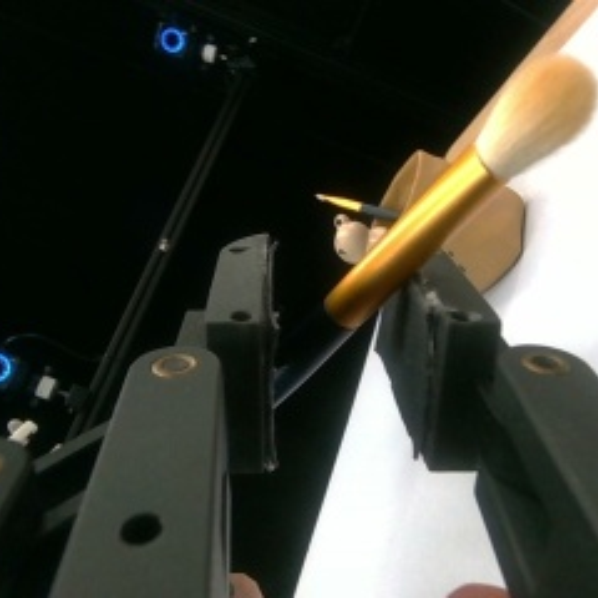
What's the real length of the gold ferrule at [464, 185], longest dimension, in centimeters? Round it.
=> That's around 4 centimeters.
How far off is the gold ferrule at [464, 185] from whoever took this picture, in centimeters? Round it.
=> Maybe 8 centimeters.
